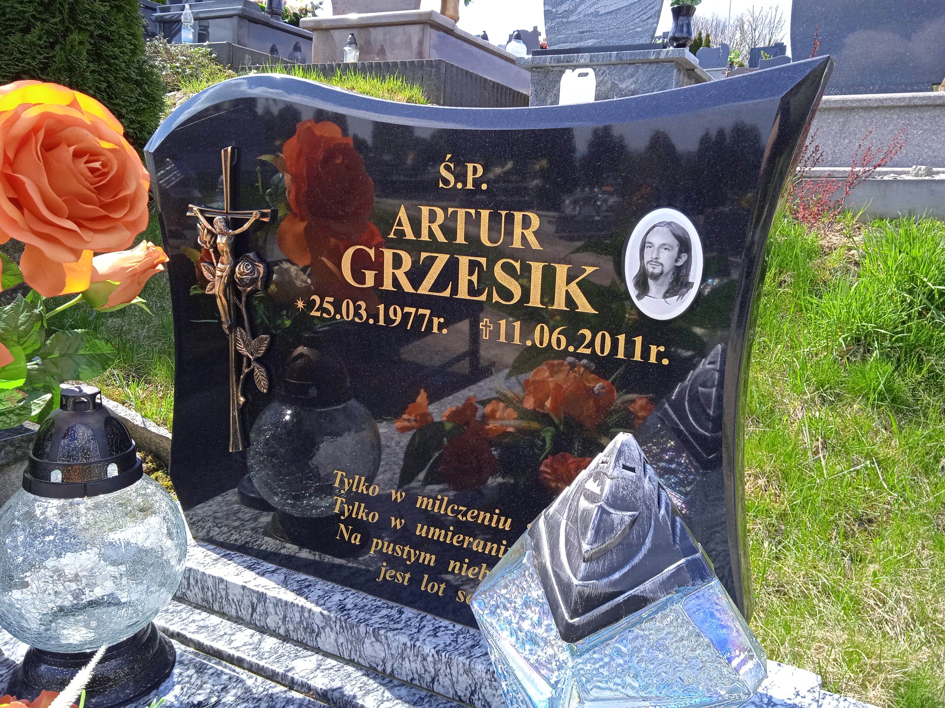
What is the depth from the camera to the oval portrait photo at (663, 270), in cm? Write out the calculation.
Edges: (663, 207), (663, 320)
Actual span across the view ≈ 11.4 cm
Span in the image = 320 - 207 = 113 px
Focal length ≈ 760 px
Distance from the camera = focal length · actual span / span in the image = 760 · 11.4 / 113 = 76.7 cm
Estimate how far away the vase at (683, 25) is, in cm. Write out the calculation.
Edges: (684, 3), (679, 48)
Actual span across the view ≈ 25.7 cm
Span in the image = √((684 - 679)² + (48 - 3)²) = 45 px
Distance from the camera = focal length · actual span / span in the image = 760 · 25.7 / 45 = 434.0 cm
